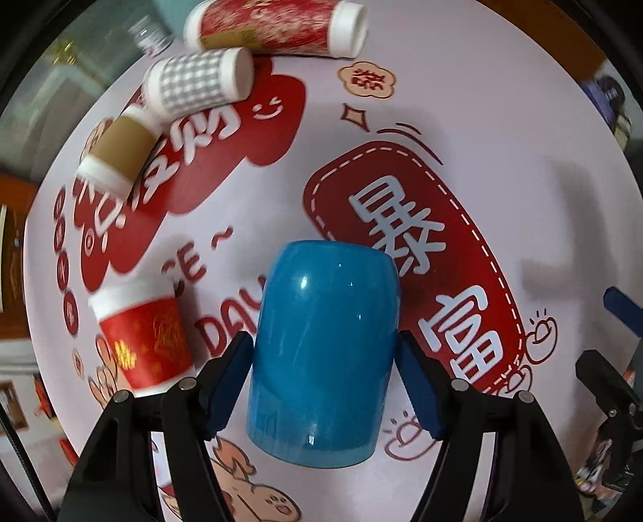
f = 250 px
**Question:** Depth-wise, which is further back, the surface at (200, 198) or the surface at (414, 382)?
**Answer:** the surface at (200, 198)

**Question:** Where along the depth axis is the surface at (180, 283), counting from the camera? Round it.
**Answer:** approx. 18 cm

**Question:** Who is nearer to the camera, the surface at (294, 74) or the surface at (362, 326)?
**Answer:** the surface at (362, 326)

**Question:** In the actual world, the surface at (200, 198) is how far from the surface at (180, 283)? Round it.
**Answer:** approx. 7 cm

